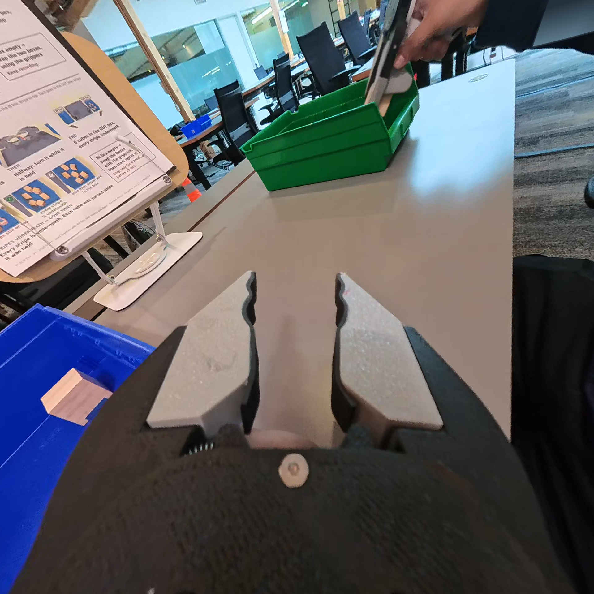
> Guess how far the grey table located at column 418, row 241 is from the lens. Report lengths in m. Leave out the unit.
0.275
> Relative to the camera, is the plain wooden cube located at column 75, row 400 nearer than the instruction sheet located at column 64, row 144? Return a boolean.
True
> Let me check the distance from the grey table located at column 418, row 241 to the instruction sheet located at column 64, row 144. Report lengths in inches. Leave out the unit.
19.6
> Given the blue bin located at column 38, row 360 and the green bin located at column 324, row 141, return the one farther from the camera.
green bin
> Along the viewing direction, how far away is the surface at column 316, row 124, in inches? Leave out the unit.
15.9
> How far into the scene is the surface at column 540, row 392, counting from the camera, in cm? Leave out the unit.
27.4
